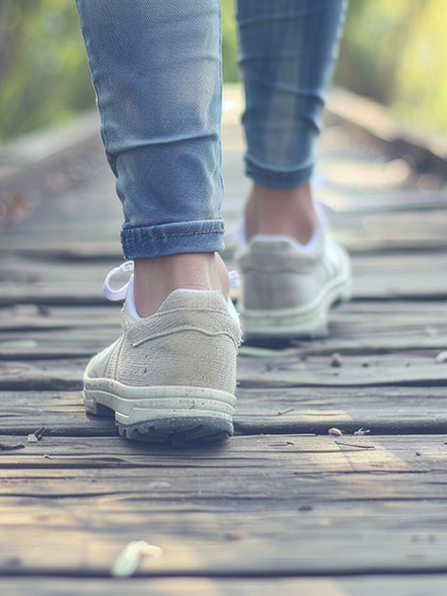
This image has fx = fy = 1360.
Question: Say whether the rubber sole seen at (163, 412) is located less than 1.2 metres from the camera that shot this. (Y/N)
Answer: Y

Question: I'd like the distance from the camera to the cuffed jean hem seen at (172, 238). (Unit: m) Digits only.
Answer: 0.904

